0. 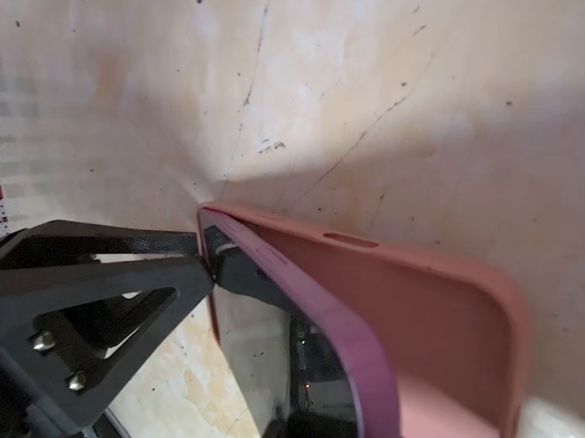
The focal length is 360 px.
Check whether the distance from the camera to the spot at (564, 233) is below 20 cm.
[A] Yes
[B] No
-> A
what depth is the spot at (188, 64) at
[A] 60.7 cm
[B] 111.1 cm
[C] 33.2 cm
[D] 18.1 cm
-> D
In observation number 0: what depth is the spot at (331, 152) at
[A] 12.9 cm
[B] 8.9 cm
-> A
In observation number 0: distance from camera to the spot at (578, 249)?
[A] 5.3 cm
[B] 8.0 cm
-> B
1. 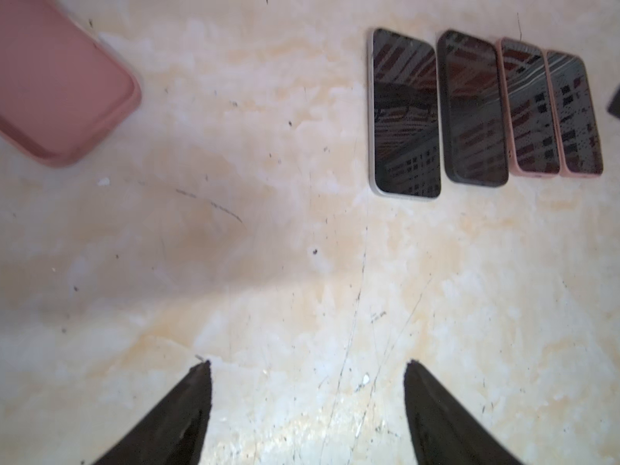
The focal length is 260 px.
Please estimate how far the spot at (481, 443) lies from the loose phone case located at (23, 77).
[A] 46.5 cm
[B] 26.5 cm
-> B
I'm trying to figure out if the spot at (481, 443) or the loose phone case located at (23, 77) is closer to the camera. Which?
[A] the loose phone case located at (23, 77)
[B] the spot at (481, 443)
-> B
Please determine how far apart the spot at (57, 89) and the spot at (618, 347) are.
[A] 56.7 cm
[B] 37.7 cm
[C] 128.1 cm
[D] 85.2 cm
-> A
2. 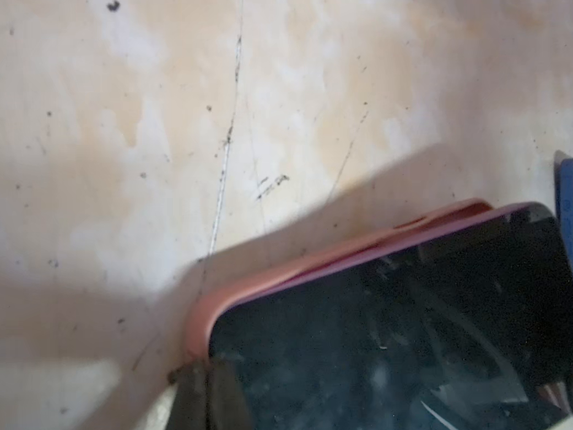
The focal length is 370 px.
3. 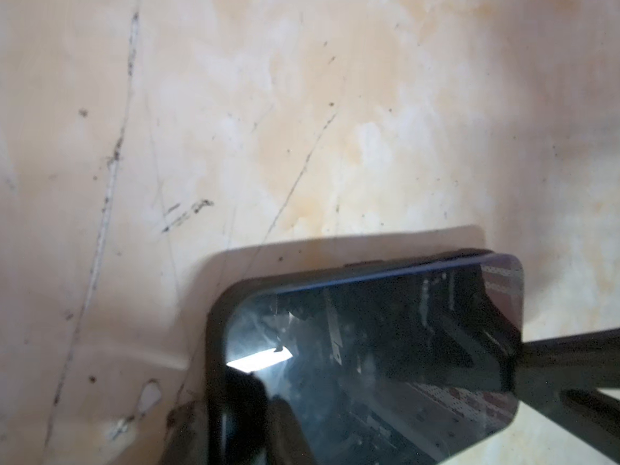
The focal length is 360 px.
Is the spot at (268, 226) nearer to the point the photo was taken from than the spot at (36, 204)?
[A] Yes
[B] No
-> B
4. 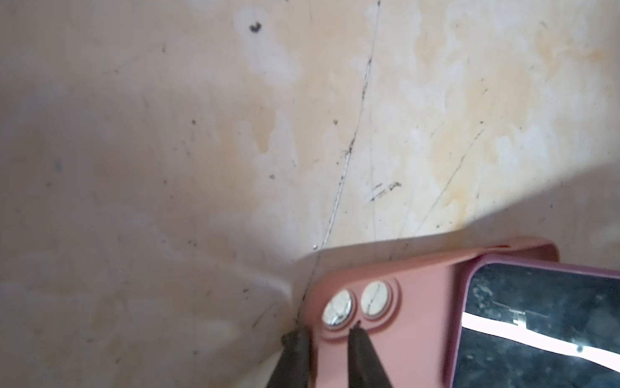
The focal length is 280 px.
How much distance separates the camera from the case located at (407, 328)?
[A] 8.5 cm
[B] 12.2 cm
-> B
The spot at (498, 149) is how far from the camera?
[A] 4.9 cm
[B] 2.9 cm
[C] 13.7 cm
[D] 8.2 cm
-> C
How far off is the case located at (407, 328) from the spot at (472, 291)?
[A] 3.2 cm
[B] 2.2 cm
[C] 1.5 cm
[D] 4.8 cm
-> A
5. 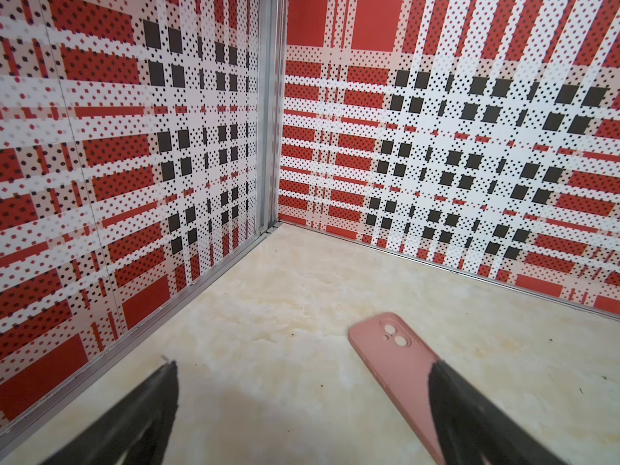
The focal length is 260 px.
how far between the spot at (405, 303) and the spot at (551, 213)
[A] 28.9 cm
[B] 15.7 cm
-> A
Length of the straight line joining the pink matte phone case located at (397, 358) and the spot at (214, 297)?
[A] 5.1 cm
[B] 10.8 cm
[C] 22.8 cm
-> C
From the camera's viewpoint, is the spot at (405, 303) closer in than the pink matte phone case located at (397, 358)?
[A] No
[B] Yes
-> A
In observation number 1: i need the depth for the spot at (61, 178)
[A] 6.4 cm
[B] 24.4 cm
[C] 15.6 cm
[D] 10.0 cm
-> C
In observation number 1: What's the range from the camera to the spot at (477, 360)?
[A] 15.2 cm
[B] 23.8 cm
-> B
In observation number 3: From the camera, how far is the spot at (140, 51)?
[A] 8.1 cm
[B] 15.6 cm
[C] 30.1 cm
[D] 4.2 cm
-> A
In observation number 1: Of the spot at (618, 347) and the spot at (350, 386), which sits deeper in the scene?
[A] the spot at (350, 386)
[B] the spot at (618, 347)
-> B
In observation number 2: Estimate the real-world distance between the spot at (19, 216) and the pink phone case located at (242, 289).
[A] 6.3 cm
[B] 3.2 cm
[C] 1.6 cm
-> A
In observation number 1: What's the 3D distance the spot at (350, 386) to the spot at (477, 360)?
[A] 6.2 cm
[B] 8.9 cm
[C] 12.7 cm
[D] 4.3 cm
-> C
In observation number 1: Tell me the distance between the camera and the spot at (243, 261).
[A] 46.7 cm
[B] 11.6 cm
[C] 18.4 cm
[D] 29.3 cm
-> C
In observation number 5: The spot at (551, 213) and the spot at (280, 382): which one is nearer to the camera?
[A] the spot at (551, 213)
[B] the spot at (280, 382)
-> B
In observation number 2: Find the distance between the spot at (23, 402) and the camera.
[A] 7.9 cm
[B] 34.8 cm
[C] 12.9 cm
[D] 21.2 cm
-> A
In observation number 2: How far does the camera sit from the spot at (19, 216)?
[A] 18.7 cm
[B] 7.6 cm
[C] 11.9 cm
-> B
